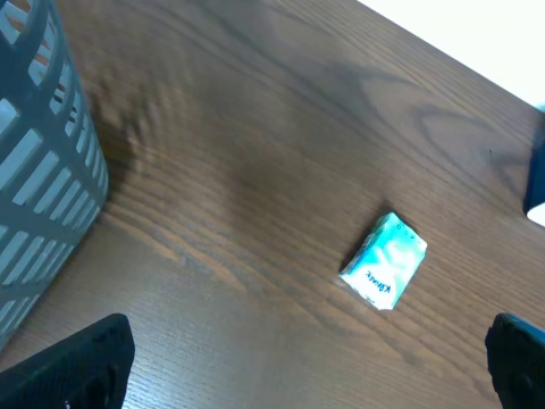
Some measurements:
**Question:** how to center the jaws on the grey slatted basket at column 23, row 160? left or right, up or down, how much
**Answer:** 142 mm to the left; 12 mm up.

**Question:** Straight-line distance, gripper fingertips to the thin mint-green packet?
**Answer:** About 243 mm.

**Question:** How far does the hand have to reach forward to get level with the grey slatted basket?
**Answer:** About 104 mm.

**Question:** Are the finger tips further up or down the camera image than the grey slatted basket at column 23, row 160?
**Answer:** Down.

